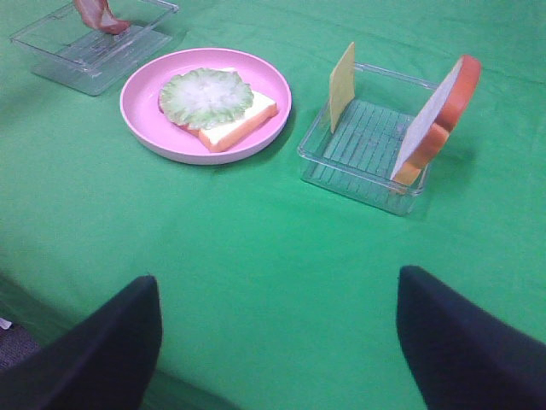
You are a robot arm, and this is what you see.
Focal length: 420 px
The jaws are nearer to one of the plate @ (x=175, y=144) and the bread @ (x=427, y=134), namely the bread.
